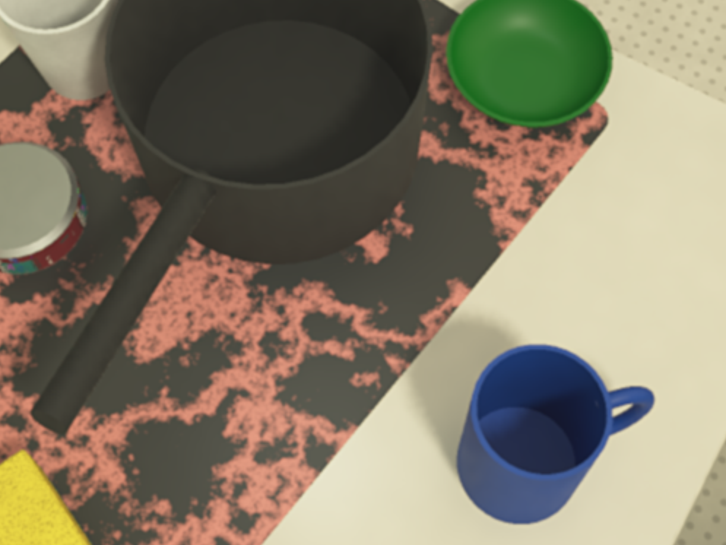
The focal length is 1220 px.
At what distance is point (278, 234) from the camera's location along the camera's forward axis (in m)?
0.762

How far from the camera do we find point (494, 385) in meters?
0.706

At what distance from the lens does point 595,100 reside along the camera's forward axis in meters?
0.825

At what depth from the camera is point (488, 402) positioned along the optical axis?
28.99 inches

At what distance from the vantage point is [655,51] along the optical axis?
164.8 centimetres

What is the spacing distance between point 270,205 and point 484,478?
20.0 cm

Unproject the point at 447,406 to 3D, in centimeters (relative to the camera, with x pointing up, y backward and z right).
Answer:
(-8.4, -77.0, 5.3)

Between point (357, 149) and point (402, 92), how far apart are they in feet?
0.182

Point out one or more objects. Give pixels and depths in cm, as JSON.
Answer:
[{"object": "bowl", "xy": [529, 56], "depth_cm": 86.7}]

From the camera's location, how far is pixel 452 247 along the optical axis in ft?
2.667

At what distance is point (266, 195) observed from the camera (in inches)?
27.90

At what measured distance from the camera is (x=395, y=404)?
771 millimetres

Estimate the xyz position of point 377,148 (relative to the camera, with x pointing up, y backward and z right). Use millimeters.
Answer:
(72, -712, 9)
